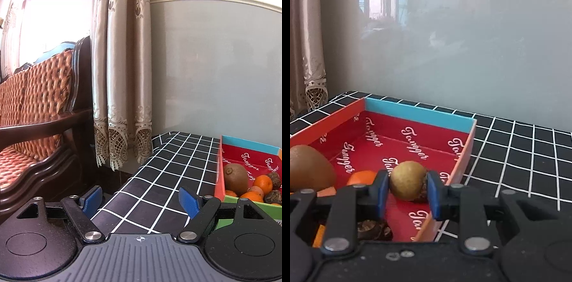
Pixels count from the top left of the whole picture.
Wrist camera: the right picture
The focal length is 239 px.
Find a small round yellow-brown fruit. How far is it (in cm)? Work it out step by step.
Position in the image: (407, 181)
Opposite edges: (407, 201), (409, 160)
Apparent size = sqrt((409 - 407)**2 + (201 - 160)**2) = 41 px
Real size ~ 2.3 cm
Depth = focal length * real size / apparent size = 239 * 2.3 / 41 = 13.4 cm
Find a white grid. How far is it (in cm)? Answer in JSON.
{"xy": [558, 174], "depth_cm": 27.0}
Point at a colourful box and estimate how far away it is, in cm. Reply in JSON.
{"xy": [420, 111], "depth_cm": 31.5}
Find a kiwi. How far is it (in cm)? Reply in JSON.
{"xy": [307, 168], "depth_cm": 20.6}
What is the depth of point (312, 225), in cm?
7.6
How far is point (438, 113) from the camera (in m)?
0.304
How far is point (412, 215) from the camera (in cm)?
21.7
